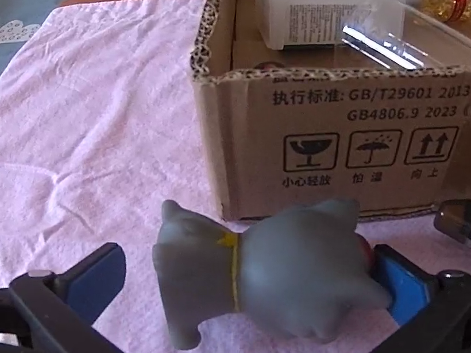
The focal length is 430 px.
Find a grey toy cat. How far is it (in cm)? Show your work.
Pixel: (275, 279)
Opposite edges: (156, 276), (372, 264)
Span in the image = sqrt((372 - 156)^2 + (276 - 264)^2) = 216 px
Actual span: about 6.6 cm
Depth = focal length * actual span / span in the image = 430 * 6.6 / 216 = 13.1 cm
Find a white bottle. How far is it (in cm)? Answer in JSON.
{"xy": [322, 15], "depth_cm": 23.1}
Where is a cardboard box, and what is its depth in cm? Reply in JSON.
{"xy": [453, 136], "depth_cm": 15.3}
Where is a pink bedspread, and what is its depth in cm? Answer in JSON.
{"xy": [69, 130], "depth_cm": 24.4}
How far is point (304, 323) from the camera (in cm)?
11.9
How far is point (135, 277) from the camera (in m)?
0.17
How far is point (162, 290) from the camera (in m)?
0.12
